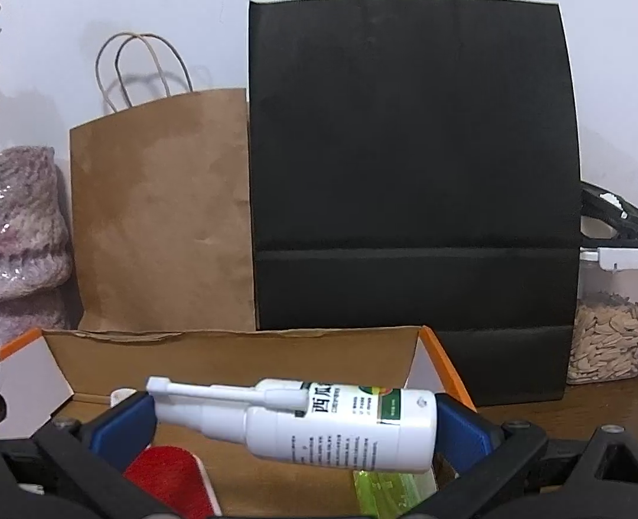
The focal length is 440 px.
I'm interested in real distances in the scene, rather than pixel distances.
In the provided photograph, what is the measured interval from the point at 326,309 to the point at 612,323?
257 millimetres

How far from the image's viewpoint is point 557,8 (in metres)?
0.274

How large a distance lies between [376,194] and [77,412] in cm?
30.6

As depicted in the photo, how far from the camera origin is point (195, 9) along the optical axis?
0.403 meters

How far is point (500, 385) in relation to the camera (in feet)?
1.073

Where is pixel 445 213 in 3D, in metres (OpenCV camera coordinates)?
(0.093, -0.035, 0.315)

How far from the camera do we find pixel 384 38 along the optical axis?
303 millimetres

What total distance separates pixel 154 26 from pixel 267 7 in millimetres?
181

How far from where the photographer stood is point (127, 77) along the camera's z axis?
422 millimetres

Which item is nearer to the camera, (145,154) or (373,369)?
(373,369)

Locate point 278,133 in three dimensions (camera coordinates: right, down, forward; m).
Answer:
(-0.029, -0.094, 0.318)

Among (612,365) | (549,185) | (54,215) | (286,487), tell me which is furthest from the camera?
(54,215)

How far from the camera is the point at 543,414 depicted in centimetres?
30.3

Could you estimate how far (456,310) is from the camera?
324 millimetres

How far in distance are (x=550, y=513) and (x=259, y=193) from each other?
0.297 metres

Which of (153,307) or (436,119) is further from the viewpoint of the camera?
(153,307)

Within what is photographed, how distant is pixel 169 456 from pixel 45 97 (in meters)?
0.448

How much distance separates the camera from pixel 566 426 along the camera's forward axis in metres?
0.282

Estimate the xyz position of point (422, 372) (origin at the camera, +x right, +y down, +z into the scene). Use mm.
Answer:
(71, 76, 286)

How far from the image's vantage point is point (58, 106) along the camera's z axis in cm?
43.2

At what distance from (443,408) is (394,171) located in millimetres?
223

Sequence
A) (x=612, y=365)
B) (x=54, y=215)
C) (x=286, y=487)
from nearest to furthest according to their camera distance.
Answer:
(x=286, y=487), (x=612, y=365), (x=54, y=215)

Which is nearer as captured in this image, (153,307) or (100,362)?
(100,362)
